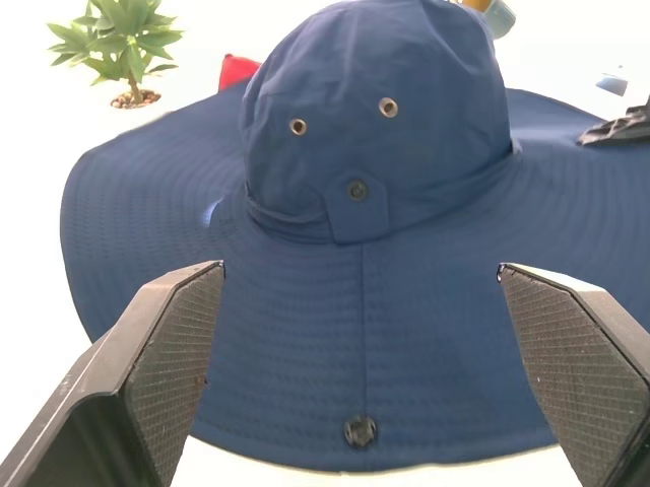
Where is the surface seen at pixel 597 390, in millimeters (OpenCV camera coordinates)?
(48, 25, 69)

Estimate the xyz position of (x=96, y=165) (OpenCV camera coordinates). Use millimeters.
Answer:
(-131, -45, 227)

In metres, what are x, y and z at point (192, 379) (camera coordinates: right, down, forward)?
(-0.027, 0.028, 0.082)

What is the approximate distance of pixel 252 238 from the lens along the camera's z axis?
0.19m

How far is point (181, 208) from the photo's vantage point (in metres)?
0.21

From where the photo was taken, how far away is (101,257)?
0.18m

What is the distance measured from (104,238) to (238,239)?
0.06m

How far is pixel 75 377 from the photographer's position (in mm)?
60

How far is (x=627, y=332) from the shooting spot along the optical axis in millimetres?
67

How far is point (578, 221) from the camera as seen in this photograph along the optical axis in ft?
0.59

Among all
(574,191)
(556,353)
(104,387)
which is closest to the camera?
(104,387)

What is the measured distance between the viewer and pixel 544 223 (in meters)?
0.18

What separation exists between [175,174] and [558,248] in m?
0.20

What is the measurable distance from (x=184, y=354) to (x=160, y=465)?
0.02 meters

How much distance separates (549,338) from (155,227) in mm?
175

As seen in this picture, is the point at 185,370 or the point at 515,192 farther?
the point at 515,192

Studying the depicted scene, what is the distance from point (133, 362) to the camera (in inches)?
2.43

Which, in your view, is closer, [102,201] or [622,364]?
[622,364]

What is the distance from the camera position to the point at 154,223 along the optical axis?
19.9 cm

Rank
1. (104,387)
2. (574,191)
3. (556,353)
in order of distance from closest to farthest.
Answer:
(104,387), (556,353), (574,191)

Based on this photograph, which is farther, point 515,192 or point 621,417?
point 515,192

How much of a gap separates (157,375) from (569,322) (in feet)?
0.25
